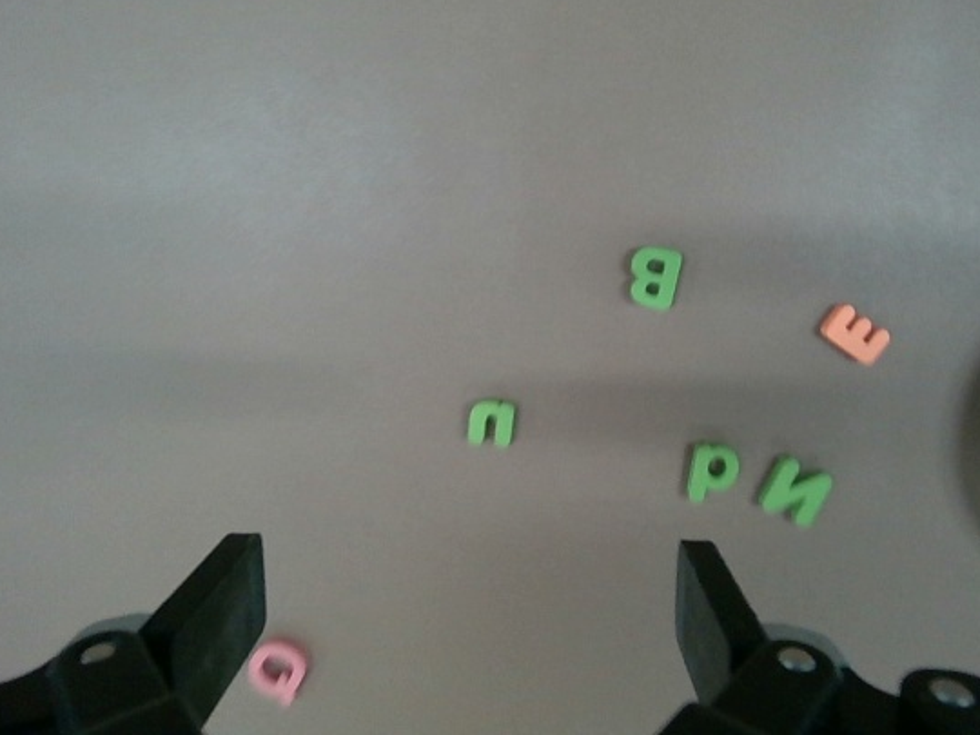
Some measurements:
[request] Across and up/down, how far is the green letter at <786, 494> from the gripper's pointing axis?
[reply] Right 160mm, down 61mm.
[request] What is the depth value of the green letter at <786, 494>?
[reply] Around 387mm.
